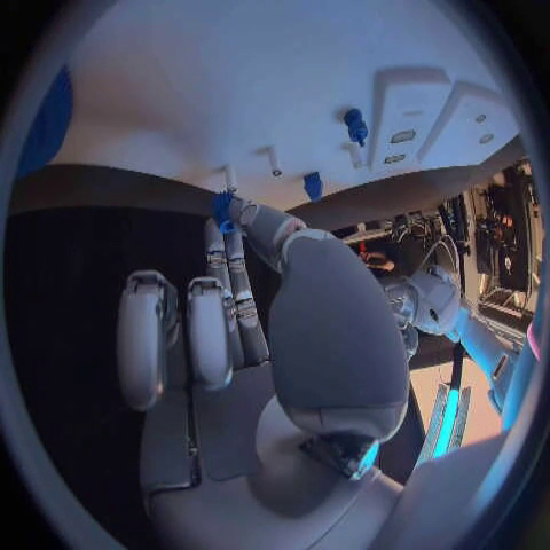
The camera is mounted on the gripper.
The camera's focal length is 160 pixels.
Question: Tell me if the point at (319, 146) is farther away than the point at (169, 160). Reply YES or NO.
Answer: YES

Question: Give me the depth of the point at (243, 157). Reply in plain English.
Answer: The depth is 0.115 meters.

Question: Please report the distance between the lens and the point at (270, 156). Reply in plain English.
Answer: About 0.113 meters from the camera.

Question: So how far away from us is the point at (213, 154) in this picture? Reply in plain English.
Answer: Roughly 0.101 meters from the viewpoint.

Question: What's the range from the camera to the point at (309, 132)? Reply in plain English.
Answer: The camera is 0.097 meters from the point at (309, 132).

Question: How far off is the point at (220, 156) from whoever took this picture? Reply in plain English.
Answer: 0.106 meters, roughly.

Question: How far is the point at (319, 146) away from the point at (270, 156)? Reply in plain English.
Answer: The distance is about 0.043 meters.

